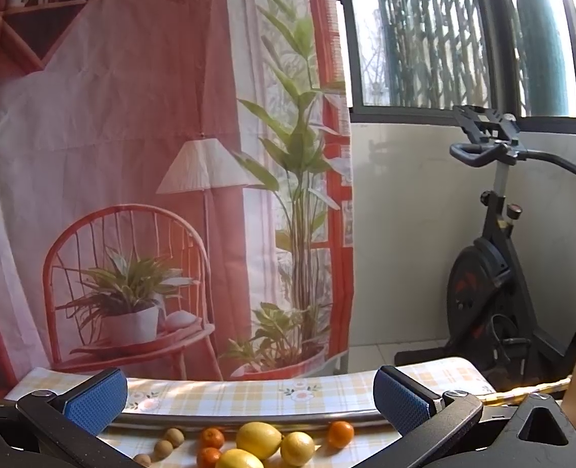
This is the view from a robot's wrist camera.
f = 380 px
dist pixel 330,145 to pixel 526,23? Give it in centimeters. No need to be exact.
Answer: 120 cm
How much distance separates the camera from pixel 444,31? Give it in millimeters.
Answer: 1469 mm
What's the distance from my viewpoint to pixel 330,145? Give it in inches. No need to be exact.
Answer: 43 in
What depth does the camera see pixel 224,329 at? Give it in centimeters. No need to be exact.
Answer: 98 cm
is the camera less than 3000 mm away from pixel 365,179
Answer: yes
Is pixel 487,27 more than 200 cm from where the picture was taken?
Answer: no
